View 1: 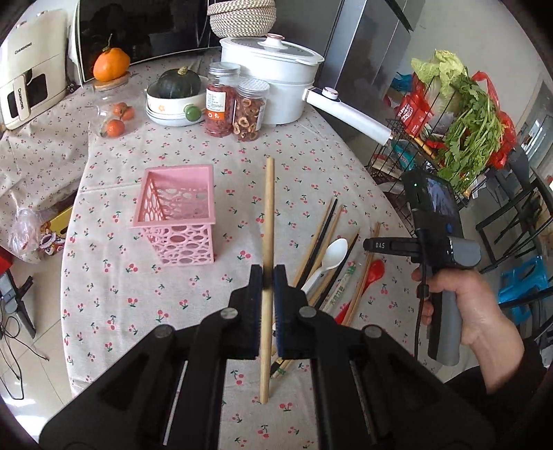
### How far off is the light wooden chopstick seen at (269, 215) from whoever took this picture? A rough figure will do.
I'd say 6 inches.

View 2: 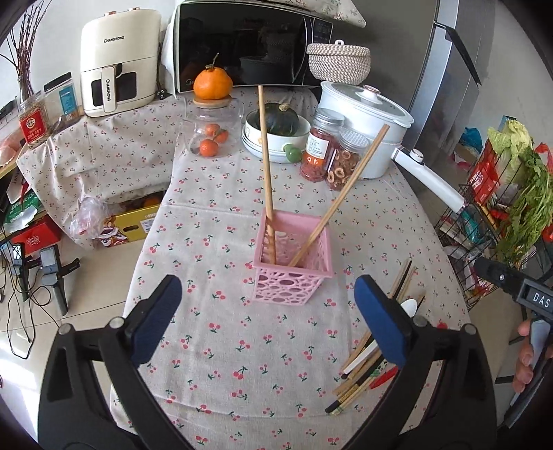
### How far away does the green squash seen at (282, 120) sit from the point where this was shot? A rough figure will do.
16 inches from the camera.

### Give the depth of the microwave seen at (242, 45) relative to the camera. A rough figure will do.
The depth is 16 inches.

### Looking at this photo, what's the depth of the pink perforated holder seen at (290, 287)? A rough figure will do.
It's roughly 9 inches from the lens.

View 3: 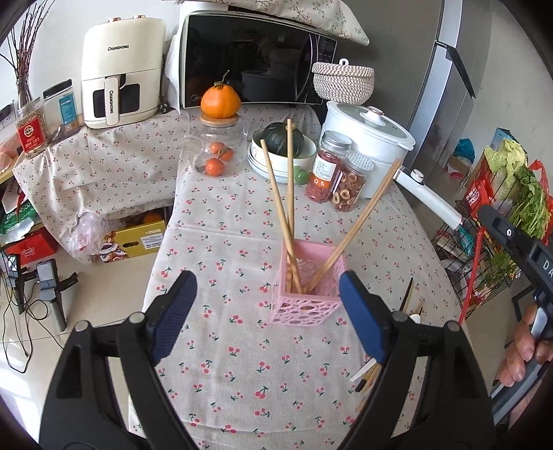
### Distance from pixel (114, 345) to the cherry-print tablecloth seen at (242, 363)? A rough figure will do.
About 8 inches, straight-line.

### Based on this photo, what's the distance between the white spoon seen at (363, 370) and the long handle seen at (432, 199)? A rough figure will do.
approx 15 inches

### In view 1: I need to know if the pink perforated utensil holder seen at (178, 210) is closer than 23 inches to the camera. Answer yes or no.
Yes.

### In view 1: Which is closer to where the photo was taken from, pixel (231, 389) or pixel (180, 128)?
Pixel (231, 389).

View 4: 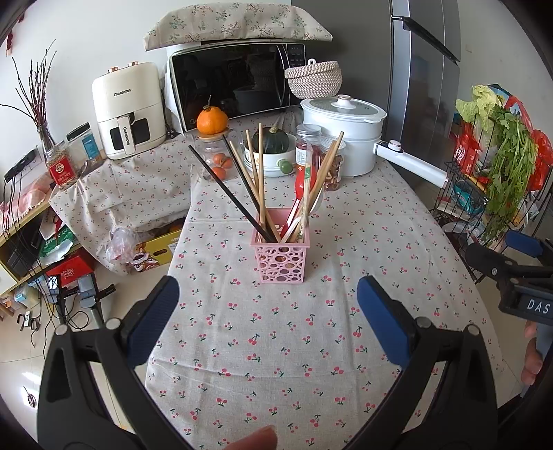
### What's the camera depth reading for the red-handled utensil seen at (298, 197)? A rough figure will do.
Maybe 12 inches.

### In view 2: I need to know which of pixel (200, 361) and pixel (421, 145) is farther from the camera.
I think pixel (421, 145).

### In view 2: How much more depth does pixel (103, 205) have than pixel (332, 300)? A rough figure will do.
Roughly 7 inches.

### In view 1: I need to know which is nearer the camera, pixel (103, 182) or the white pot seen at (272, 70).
Pixel (103, 182), it seems.

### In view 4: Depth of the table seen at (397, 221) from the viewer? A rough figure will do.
It's about 16 inches away.

